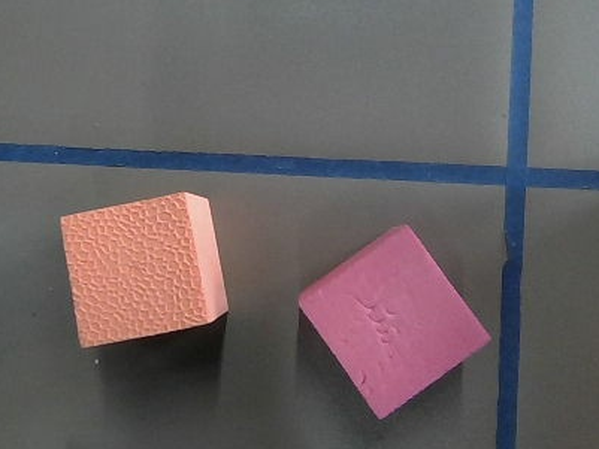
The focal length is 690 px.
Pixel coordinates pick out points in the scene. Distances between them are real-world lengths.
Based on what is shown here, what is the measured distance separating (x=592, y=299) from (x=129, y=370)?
0.795ft

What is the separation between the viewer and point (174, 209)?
30.8 centimetres

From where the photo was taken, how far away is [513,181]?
1.193 feet

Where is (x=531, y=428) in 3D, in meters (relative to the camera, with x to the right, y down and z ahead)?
(0.116, 0.103, 0.362)

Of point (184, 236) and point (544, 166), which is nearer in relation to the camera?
point (184, 236)

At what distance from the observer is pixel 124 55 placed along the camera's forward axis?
371mm

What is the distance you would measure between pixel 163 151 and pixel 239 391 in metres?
0.134

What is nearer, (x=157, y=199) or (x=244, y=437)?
(x=157, y=199)

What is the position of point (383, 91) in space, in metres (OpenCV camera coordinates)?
(0.044, -0.071, 0.366)

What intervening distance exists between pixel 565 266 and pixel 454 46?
0.127 meters

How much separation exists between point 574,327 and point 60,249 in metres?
0.272

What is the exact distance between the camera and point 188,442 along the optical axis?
366 millimetres

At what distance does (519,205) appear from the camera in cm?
36.3

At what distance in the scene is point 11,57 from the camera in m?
0.372

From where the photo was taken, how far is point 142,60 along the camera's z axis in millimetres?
370

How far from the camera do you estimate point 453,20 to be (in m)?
0.366

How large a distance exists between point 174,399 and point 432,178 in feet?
0.587

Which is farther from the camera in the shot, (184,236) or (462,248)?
(462,248)

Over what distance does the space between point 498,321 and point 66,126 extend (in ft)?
0.826

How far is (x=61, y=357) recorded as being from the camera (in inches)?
14.53

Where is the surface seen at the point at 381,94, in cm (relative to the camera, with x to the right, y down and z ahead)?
(4.3, -6.9, 36.6)
